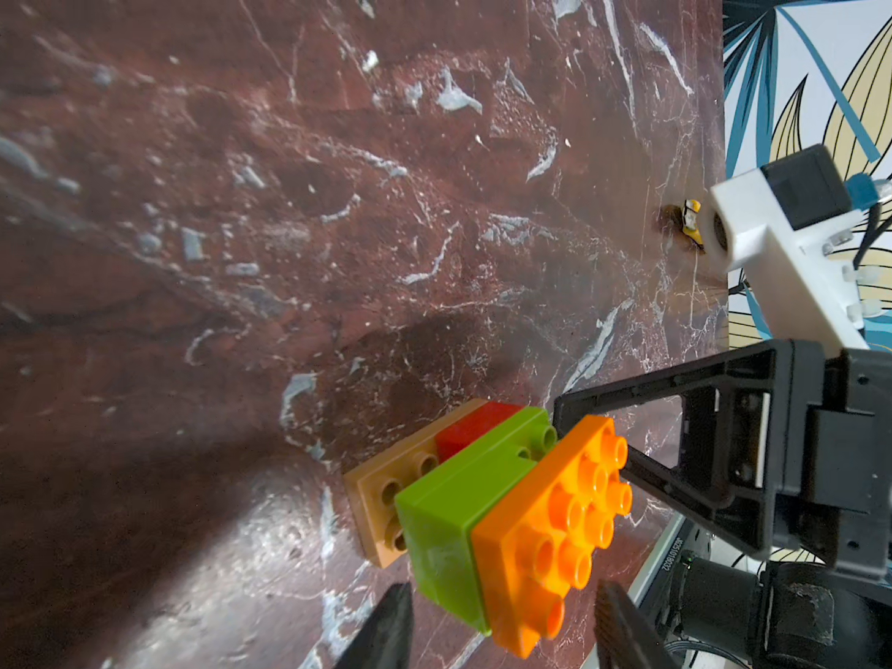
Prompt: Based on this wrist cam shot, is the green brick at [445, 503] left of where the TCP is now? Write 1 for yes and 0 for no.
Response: 1

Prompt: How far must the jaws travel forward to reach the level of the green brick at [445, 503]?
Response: 1.7 cm ahead.

